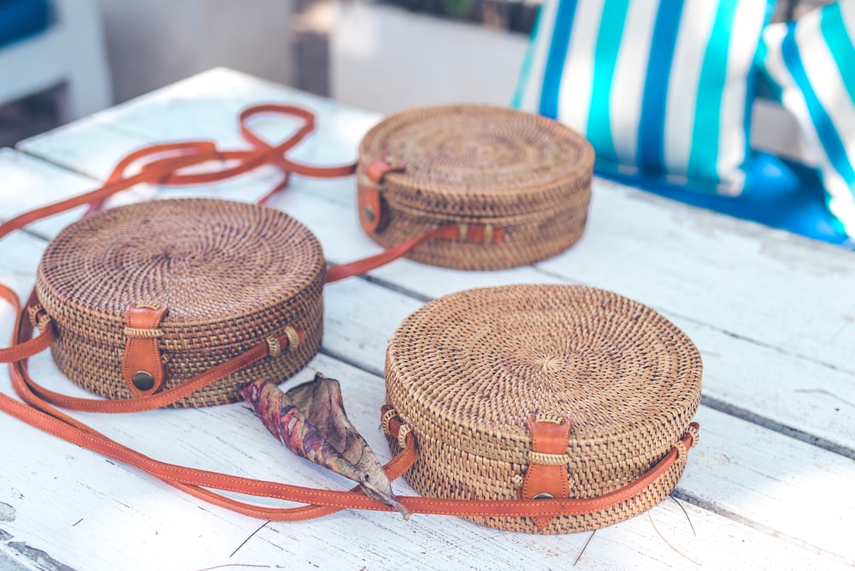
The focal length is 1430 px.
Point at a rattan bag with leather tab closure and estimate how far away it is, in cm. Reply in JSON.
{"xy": [544, 401], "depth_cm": 89.3}
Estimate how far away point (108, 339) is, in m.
0.966
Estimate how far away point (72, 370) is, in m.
1.006
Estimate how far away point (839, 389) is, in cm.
102.4
